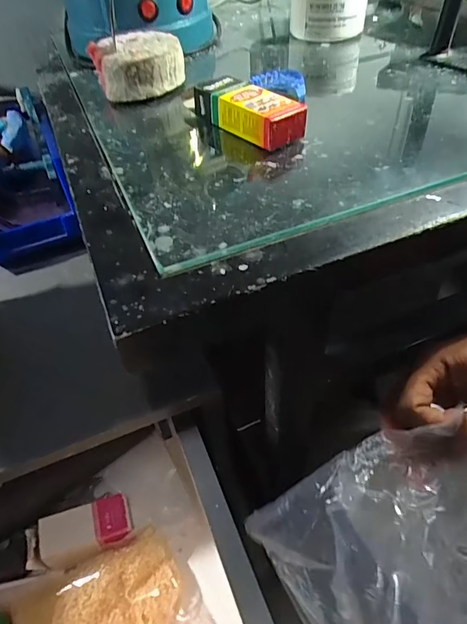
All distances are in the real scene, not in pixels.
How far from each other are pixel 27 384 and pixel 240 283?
0.275 meters

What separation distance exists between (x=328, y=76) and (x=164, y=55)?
0.233 m

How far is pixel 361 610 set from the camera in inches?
10.13

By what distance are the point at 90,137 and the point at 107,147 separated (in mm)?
34

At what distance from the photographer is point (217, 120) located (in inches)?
14.01

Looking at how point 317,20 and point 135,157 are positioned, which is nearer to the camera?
point 135,157

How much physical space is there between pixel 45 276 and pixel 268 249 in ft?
1.210

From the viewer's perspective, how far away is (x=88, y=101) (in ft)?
1.368

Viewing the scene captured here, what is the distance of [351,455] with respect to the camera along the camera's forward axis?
11.37 inches

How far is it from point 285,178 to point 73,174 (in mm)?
166

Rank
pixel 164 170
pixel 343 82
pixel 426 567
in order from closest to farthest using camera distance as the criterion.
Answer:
1. pixel 426 567
2. pixel 164 170
3. pixel 343 82

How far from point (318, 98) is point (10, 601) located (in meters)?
0.671

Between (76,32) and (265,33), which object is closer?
(76,32)

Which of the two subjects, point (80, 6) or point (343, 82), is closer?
point (80, 6)

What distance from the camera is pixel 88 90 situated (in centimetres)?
43.9

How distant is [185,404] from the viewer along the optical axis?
39.9cm

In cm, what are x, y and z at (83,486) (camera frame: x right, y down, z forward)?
(-17.6, 20.4, 48.5)

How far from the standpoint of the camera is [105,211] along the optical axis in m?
0.287

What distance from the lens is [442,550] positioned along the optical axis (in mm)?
257

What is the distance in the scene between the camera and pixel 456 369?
0.282 meters

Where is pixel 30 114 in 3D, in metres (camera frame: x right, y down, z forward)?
(-0.277, -0.269, 0.566)

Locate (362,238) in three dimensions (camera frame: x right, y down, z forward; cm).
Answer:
(7.8, -4.4, 24.9)

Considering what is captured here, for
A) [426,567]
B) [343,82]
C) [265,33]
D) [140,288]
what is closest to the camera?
[140,288]
